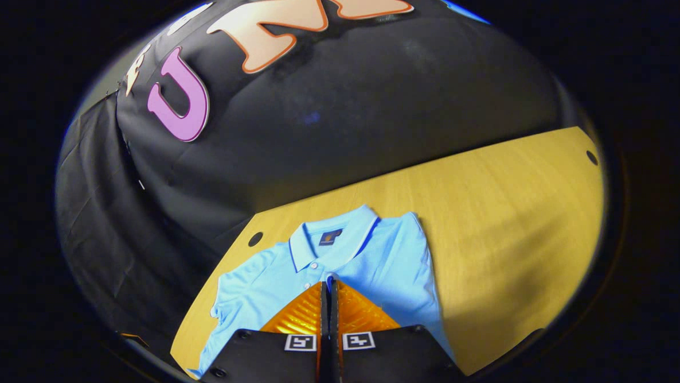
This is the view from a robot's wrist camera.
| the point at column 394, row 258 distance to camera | 18.8 cm |
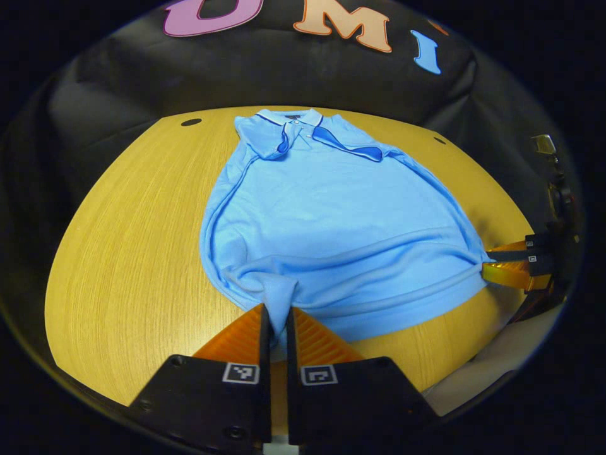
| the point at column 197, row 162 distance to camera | 26.3 cm |
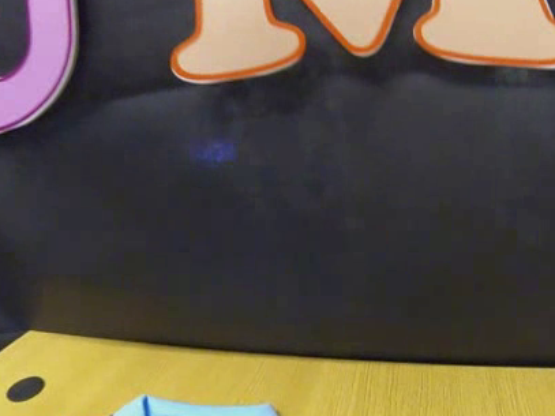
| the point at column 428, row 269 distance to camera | 39.2 cm |
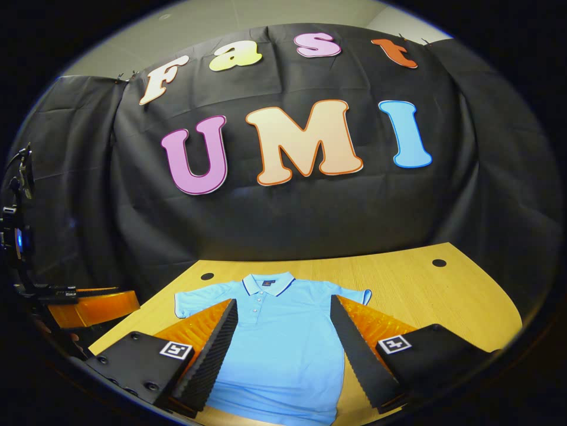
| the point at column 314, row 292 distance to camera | 48.8 cm |
